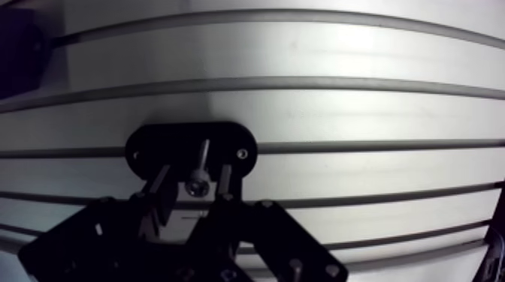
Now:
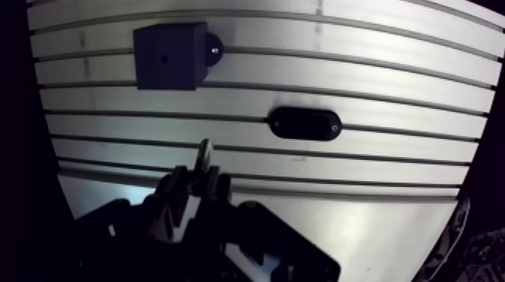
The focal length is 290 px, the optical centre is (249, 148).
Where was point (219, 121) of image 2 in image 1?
[66, 160]
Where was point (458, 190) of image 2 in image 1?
[486, 228]
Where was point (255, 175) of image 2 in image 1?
hidden
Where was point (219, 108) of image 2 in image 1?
[62, 138]
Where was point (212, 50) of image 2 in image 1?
[35, 47]
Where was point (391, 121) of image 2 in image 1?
[360, 127]
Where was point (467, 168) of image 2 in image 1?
[499, 191]
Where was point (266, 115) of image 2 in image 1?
[124, 143]
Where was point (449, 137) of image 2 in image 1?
[468, 145]
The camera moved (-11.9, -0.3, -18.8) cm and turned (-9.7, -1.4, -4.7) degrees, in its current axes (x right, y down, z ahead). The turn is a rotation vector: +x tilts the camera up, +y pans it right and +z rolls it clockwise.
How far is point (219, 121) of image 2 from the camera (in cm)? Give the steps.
Match in image 1: (66, 160)
Lens distortion: too large to triangulate
Estimated depth ≈ 42.0 cm
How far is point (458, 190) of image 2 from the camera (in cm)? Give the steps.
Match in image 1: (486, 228)
Lens distortion: too large to triangulate
Estimated depth ≈ 44.8 cm
